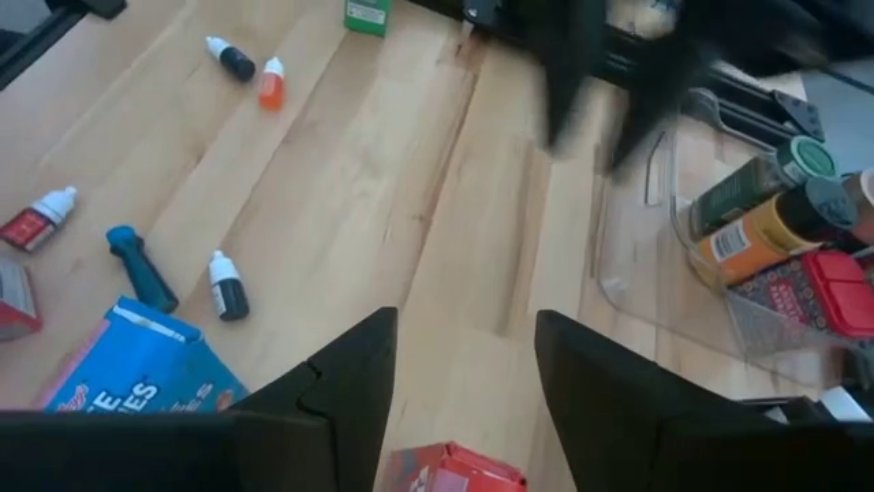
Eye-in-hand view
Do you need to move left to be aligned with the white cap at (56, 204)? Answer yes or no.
Yes.
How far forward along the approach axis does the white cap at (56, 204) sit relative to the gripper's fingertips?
18.0 cm.
